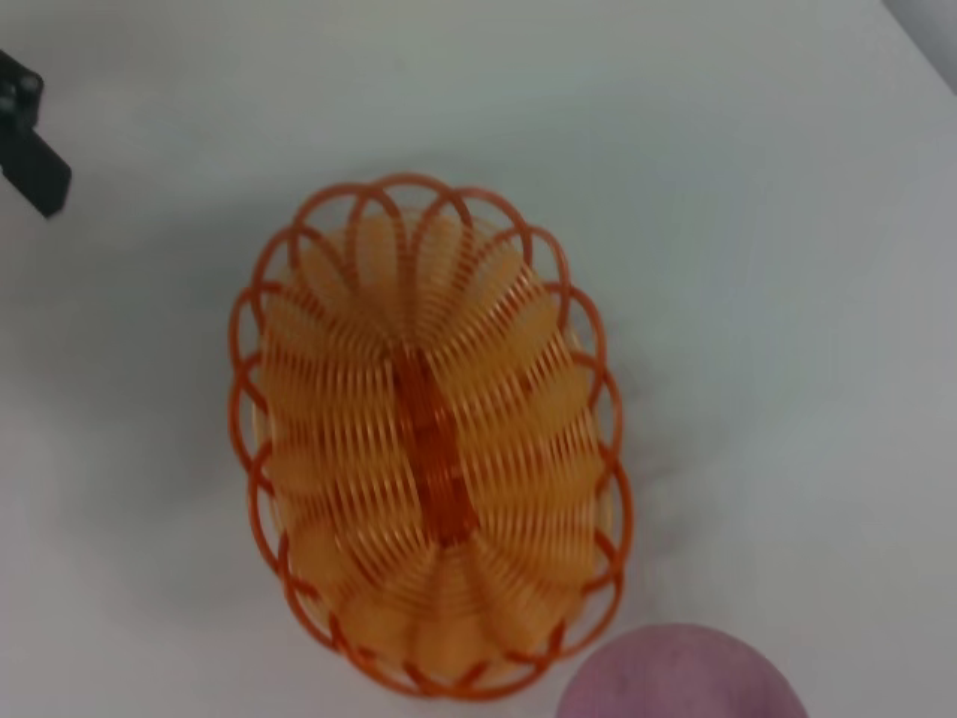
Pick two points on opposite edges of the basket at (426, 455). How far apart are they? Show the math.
Actual span ≈ 13.7 cm
Edge pixels: (248, 479), (618, 395)
Span in the image = √((618 − 248)² + (479 − 395)²) = 379 px
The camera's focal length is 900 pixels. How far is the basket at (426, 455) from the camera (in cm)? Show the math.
Distance from the camera = focal length × actual span ÷ span in the image = 900 × 13.7 ÷ 379 = 32.5 cm
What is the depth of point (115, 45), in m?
0.407
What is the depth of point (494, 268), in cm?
33.4
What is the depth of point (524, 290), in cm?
33.0
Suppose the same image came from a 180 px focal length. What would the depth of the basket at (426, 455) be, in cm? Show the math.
Distance from the camera = focal length × actual span ÷ span in the image = 180 × 13.7 ÷ 379 = 6.5 cm
